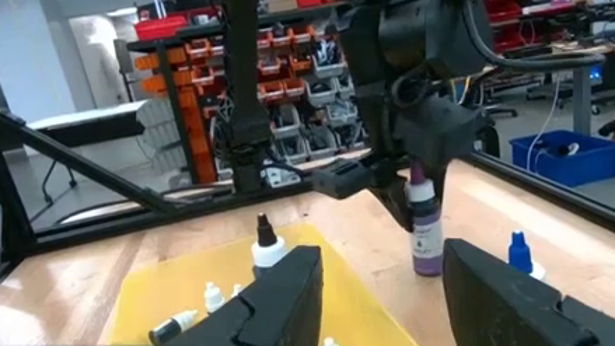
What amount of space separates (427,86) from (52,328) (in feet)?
1.489

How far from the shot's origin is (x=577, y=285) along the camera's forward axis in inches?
14.95

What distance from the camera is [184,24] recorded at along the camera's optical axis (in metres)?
2.277

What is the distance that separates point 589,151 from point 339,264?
8.399ft

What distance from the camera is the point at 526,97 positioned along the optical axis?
163.44 inches

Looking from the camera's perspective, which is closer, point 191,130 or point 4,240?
point 4,240

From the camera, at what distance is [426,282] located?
43.3 cm

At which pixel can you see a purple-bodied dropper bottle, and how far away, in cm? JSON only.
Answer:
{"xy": [426, 236], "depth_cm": 42.8}

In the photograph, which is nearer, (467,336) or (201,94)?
(467,336)

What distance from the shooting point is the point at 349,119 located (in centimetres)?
231.5

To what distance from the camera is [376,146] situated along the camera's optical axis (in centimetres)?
41.1

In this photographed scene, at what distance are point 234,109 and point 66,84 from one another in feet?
13.923

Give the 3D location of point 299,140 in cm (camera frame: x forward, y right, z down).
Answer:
(233.6, -3.8, -16.4)

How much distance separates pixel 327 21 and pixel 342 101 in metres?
0.393

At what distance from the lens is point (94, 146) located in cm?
361.0

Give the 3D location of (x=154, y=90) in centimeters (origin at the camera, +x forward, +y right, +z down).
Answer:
(240.3, -78.3, -42.6)

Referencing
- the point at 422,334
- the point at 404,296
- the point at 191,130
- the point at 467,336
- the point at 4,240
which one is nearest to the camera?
the point at 467,336

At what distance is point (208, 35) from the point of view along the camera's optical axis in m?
2.199
